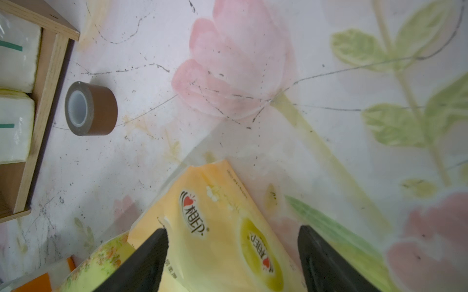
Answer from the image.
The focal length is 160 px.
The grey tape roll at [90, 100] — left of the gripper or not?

Yep

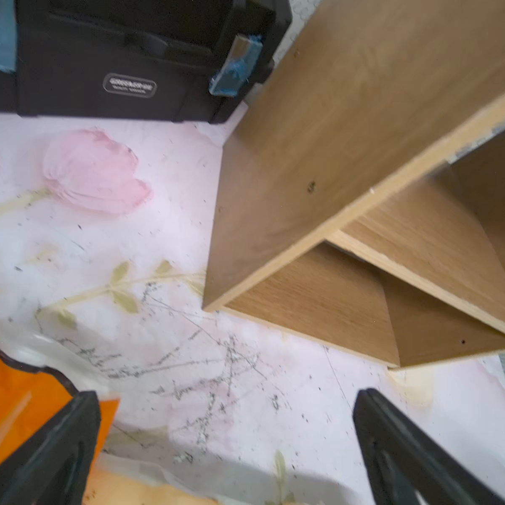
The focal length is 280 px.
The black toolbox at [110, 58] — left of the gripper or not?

Yep

